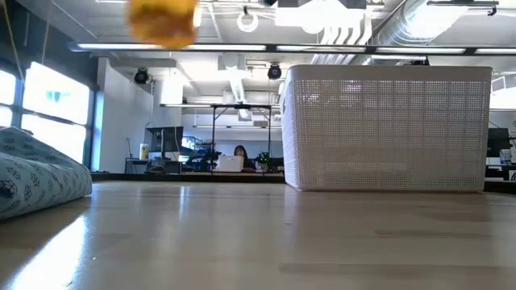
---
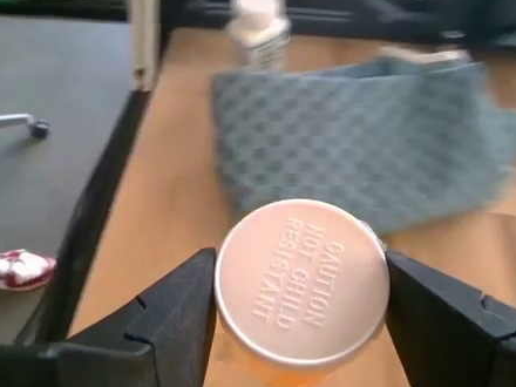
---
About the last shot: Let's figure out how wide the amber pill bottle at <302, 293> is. The real-world width of the amber pill bottle at <302, 293> is close to 0.043 metres.
